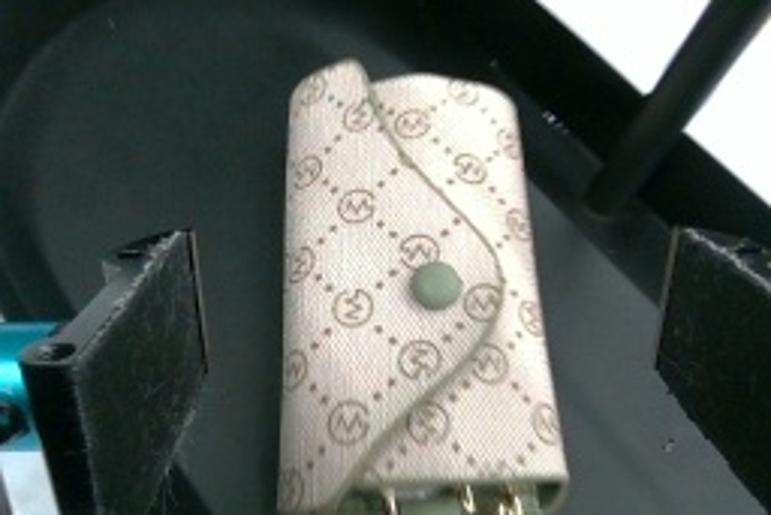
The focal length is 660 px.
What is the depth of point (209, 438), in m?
0.152
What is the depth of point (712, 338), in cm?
9.6
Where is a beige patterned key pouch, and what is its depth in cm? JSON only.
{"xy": [420, 435], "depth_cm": 12.8}
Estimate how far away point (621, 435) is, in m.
0.161
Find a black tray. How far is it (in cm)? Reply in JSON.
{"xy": [127, 55], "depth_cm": 19.6}
